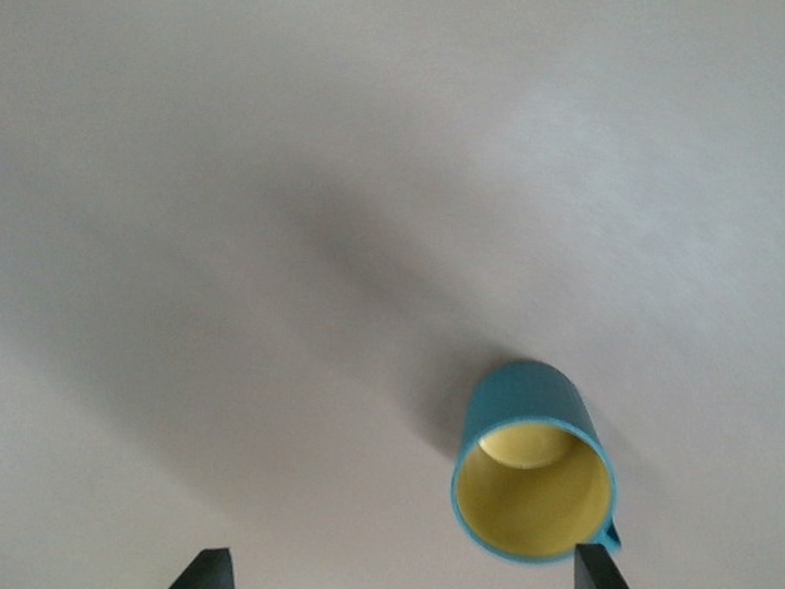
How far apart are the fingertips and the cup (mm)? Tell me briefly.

Something like 214 mm.

